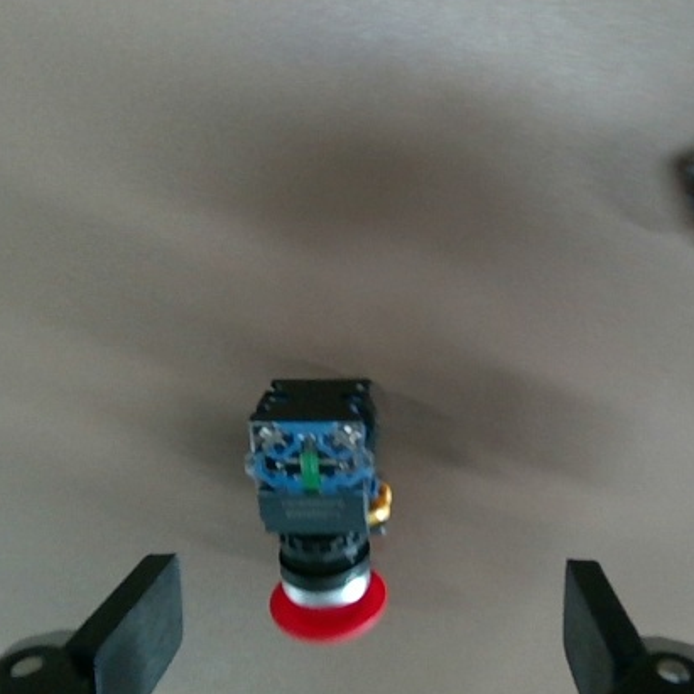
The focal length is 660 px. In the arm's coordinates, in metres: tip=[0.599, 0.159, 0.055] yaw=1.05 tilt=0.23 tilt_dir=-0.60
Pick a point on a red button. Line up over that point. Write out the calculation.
Red button: pixel (316, 510)
Going straight down, the gripper lands at: (390, 453)
Gap right in the picture ≈ -0.021 m
Gap up in the picture ≈ -0.004 m
Picture right, in the arm's axes = (cos(yaw), sin(yaw)) = (cos(1.05), sin(1.05)) = (0.498, 0.867)
Picture up, in the arm's axes = (-sin(yaw), cos(yaw)) = (-0.867, 0.498)
Move = gap right × picture right + gap up × picture up = -0.021 × (0.498, 0.867) + (-0.004) × (-0.867, 0.498) = (-0.007, -0.020) m
Target = tip + move = (0.599, 0.159) + (-0.007, -0.020) = (0.592, 0.139) m
Length of the move = √((-0.007)² + (-0.020)²) = 0.021 m
Already lined up (within 0.02 m)? 0.021 ≥ 0.02, so no
